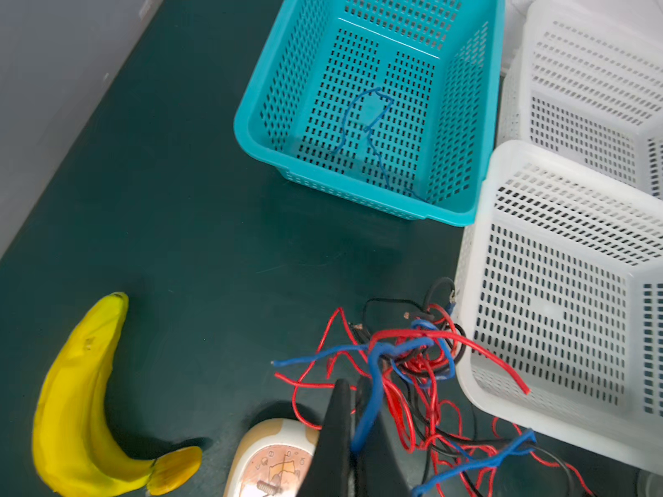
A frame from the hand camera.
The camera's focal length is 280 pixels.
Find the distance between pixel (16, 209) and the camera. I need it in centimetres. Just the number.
33.9

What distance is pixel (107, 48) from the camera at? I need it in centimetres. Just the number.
39.0

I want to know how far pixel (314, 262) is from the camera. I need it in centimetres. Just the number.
35.1

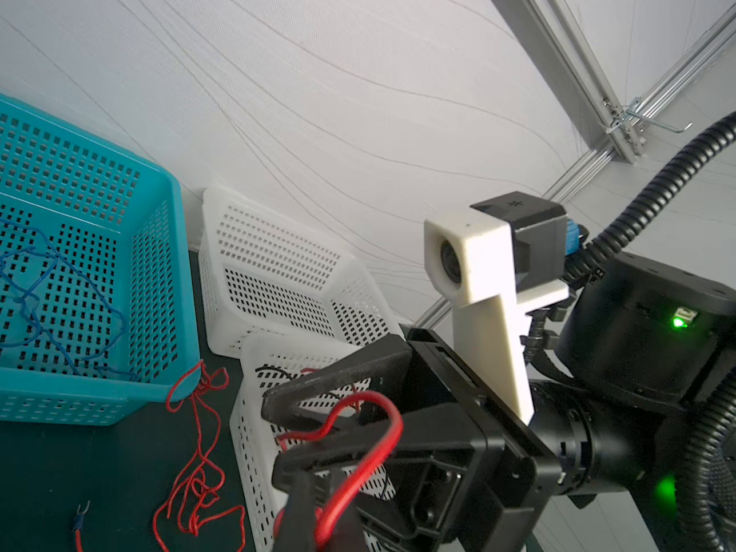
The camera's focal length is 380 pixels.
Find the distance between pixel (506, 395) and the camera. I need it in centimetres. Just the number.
17.6

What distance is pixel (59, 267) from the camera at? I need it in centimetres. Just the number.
40.2

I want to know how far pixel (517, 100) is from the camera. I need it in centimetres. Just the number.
70.5

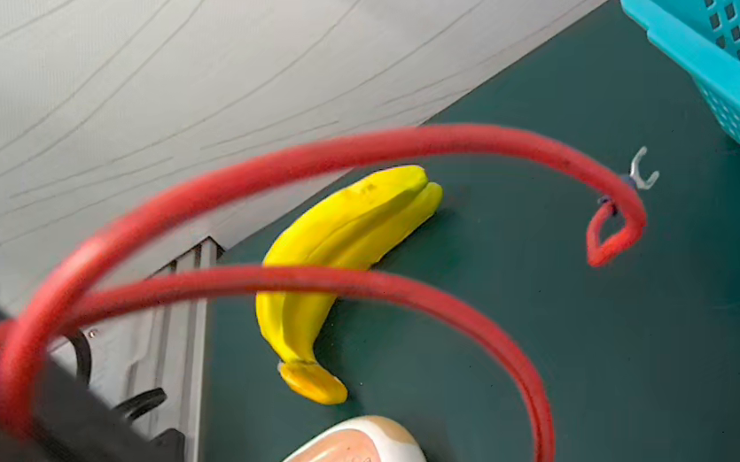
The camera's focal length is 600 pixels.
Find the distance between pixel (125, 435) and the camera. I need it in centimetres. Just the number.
6.7

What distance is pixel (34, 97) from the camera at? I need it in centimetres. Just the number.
56.7

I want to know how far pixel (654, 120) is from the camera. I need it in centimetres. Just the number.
39.7

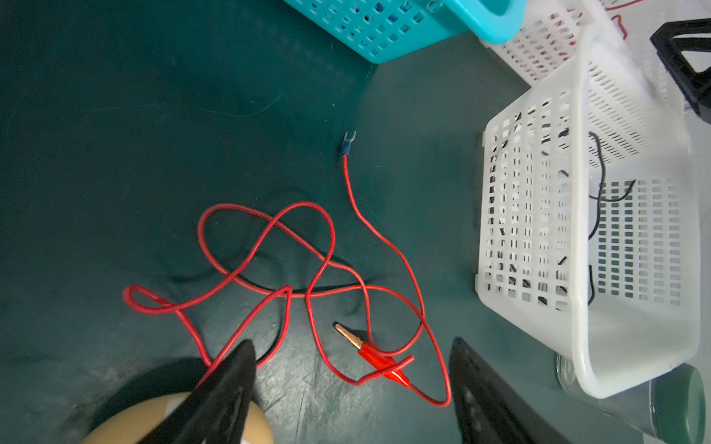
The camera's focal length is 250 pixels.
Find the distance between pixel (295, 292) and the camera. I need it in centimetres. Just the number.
18.0

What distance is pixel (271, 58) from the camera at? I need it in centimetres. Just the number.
18.1

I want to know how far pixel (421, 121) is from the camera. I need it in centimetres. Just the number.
24.9

